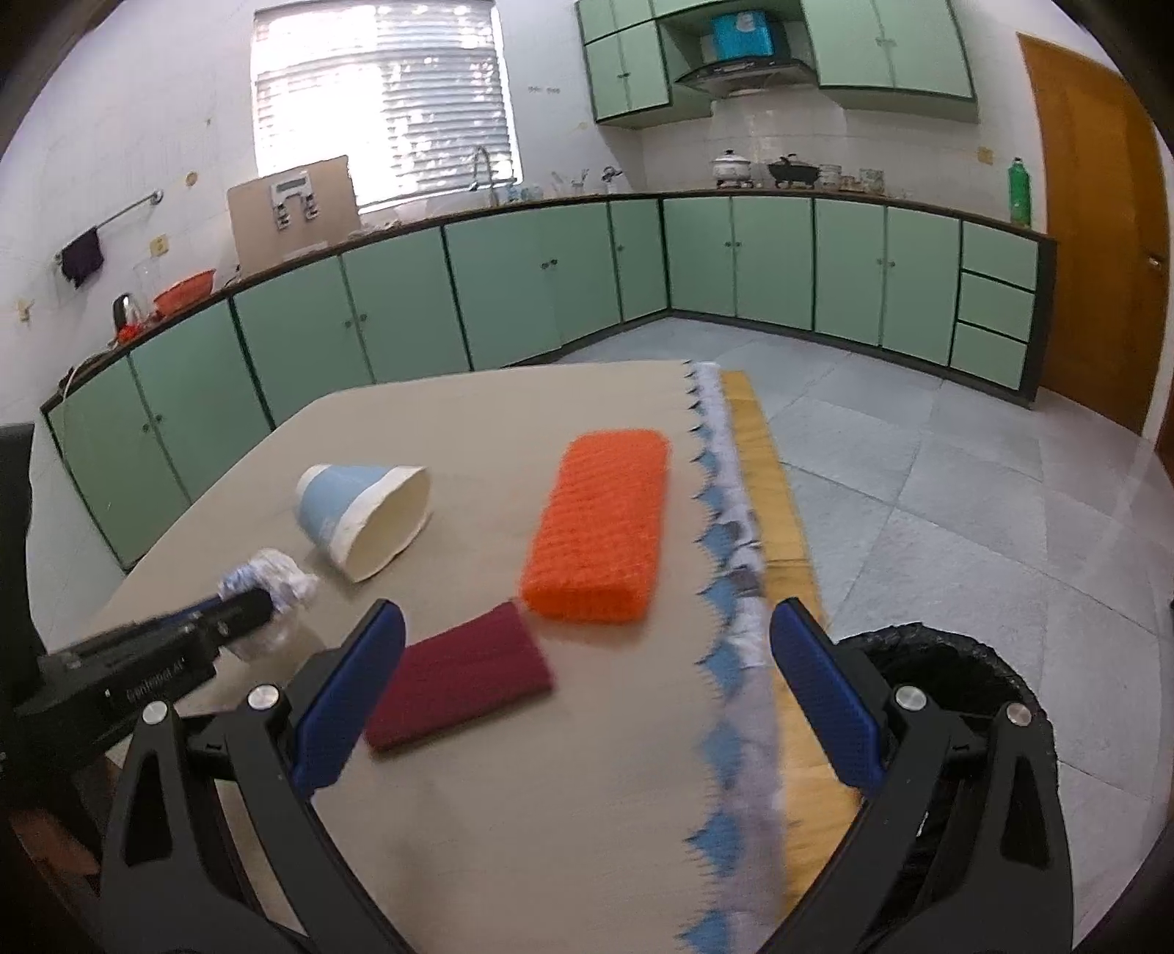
- Which would the camera see as farther away: the paper cup or the orange sponge?
= paper cup
- With the gripper opened to 34 mm, will the orange sponge fit between the fingers? Answer yes or no.
= No.
